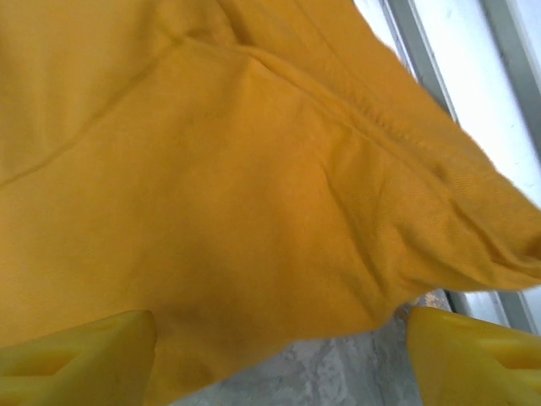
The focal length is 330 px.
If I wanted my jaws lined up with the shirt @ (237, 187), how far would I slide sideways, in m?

I need to move sideways to line up with the shirt @ (237, 187), and the move is 0.015 meters left.

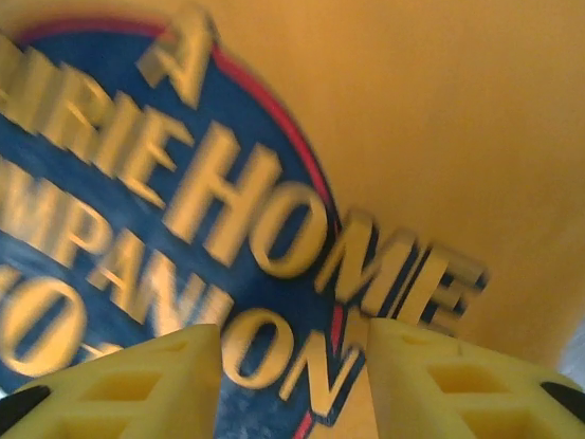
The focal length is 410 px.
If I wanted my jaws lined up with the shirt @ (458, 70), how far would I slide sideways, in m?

I need to move sideways to line up with the shirt @ (458, 70), and the move is 0.044 meters right.

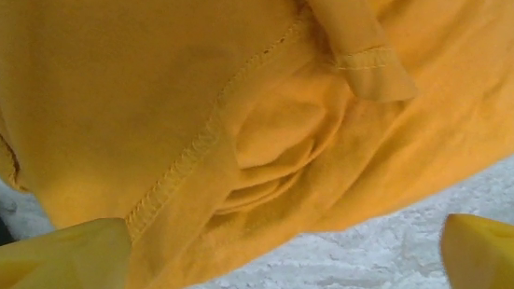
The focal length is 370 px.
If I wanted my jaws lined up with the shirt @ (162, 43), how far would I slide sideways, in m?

I need to move sideways to line up with the shirt @ (162, 43), and the move is 0.040 meters left.

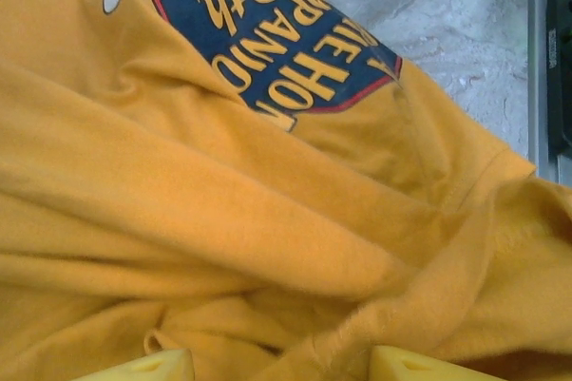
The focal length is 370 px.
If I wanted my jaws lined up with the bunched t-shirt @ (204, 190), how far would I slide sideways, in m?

I need to move sideways to line up with the bunched t-shirt @ (204, 190), and the move is 0.022 meters left.

